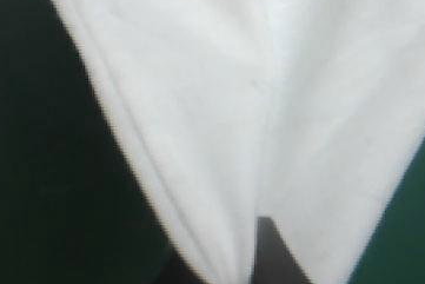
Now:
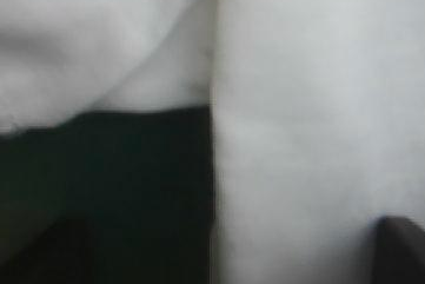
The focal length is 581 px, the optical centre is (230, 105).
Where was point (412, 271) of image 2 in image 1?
on the gripper
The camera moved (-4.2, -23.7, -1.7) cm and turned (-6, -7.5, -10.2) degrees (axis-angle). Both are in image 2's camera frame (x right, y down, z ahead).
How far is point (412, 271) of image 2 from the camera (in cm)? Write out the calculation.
In image 1: it moves with the camera, so can't triangulate
Depth ≈ 9.8 cm
